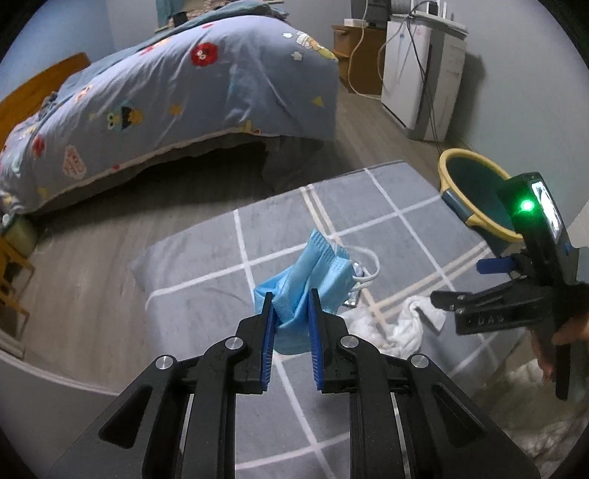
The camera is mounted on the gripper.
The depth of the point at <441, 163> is 36.8 cm.
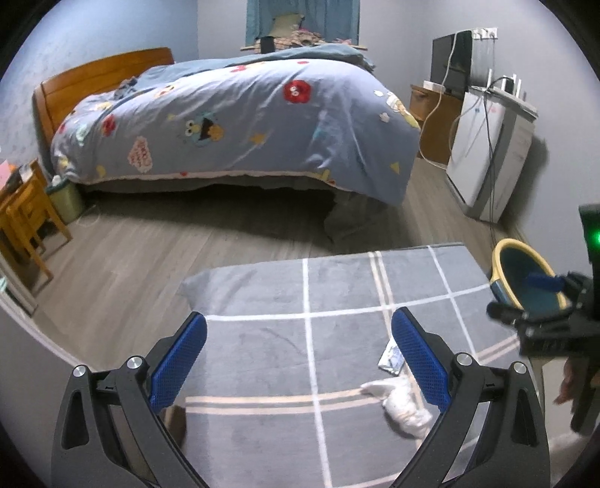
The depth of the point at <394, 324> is 10.7 cm.
